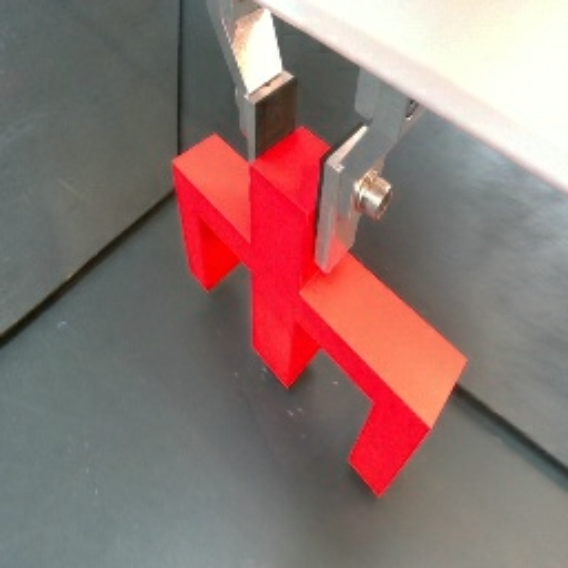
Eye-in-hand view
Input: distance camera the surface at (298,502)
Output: 18.1 cm.
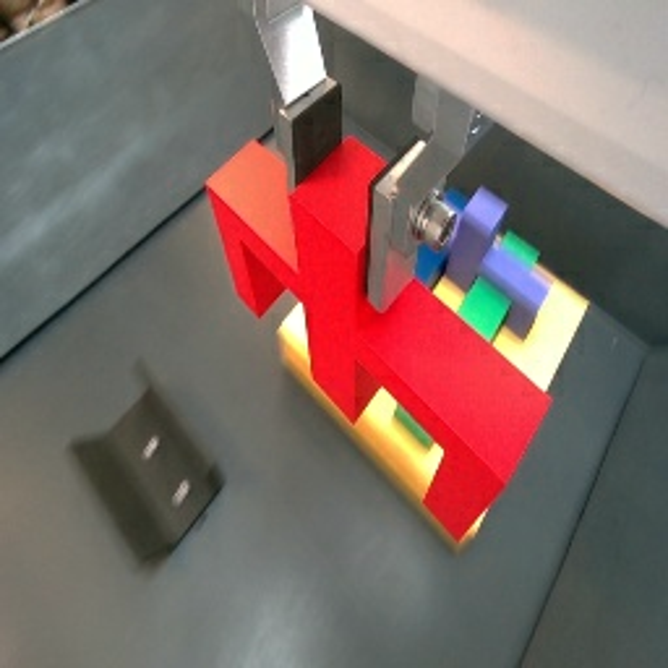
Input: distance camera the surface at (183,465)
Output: 40.0 cm.
